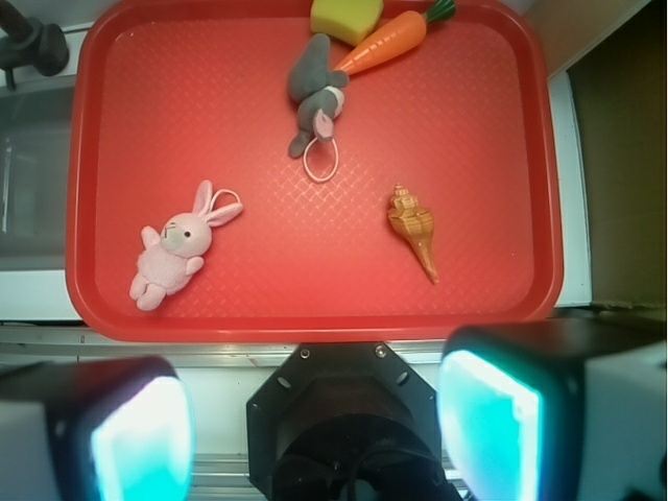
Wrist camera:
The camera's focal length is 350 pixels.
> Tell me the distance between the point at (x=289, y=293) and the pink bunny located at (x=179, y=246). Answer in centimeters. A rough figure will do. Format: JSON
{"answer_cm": 9}
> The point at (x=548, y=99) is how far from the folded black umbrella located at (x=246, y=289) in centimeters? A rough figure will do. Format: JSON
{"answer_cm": null}
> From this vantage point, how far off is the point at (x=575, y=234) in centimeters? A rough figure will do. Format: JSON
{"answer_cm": 29}
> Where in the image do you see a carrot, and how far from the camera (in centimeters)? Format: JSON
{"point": [387, 40], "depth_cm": 27}
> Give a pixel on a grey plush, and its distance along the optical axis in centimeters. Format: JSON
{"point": [317, 93], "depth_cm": 25}
